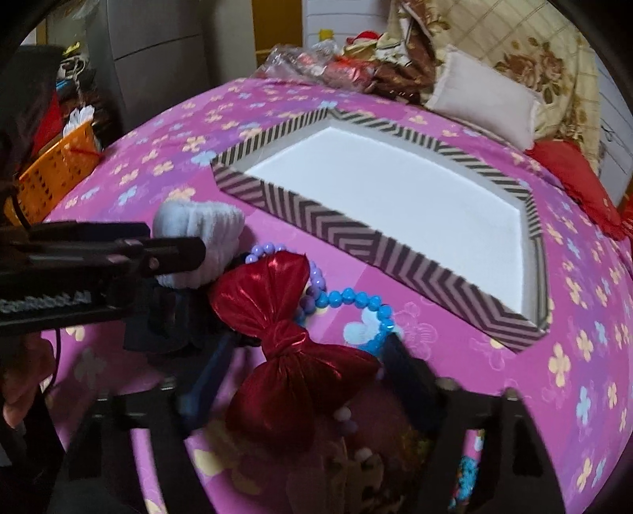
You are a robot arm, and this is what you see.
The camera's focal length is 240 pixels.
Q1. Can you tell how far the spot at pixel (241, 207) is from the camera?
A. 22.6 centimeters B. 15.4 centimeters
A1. A. 22.6 centimeters

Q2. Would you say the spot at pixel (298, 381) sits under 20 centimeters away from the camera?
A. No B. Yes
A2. B. Yes

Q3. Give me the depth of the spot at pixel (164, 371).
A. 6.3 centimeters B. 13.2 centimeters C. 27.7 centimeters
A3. B. 13.2 centimeters

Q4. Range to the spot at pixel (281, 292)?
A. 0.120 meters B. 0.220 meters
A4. A. 0.120 meters

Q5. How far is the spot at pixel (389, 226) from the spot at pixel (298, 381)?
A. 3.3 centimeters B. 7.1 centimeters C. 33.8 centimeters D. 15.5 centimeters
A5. D. 15.5 centimeters

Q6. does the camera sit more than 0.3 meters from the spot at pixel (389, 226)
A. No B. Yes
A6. A. No

